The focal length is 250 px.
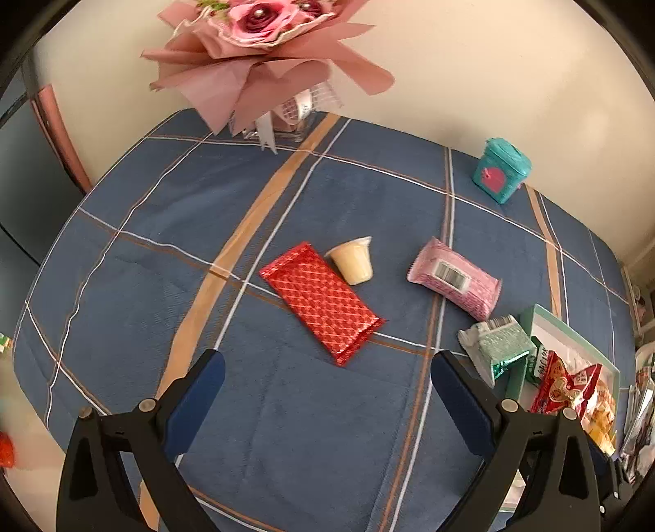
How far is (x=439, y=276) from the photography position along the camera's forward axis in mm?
227

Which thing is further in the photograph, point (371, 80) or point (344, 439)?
point (371, 80)

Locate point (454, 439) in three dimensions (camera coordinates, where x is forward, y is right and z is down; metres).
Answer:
(0.181, 0.121, 0.150)

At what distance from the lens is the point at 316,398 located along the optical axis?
0.198 m

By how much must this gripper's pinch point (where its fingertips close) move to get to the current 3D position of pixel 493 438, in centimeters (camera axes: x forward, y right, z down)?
(-7.8, 5.1, 1.3)

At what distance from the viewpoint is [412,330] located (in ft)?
0.758

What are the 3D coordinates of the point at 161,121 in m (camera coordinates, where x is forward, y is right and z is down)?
(0.421, -0.401, -0.389)

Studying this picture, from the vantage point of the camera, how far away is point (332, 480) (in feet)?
0.536

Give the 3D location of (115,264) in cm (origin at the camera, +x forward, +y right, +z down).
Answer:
(24.1, -27.4, -2.1)

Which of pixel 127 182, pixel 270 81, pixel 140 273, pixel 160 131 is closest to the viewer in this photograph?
pixel 270 81

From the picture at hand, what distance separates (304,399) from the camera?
197 millimetres

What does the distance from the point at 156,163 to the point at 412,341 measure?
47.9 centimetres

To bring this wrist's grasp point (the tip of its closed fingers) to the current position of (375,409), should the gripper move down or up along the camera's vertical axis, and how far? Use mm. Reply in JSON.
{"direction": "down", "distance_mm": 76}

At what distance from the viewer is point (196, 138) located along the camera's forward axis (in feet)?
1.221

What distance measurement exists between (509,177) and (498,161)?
0.030 meters

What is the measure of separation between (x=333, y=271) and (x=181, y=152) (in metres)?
0.360

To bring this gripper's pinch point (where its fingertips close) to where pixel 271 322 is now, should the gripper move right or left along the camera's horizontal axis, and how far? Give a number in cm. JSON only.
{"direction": "left", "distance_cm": 5.0}

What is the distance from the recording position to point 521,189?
1.204 ft

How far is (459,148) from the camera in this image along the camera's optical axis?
0.393 meters

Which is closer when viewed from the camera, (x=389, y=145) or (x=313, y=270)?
(x=313, y=270)

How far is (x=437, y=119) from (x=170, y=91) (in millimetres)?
622

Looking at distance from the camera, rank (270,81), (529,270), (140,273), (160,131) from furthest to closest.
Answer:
(160,131) → (529,270) → (140,273) → (270,81)

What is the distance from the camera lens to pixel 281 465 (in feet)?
0.549

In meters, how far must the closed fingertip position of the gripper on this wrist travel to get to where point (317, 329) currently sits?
0.089

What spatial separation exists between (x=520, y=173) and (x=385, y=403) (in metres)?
0.367

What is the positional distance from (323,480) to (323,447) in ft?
0.104

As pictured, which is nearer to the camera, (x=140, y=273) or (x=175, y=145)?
(x=140, y=273)
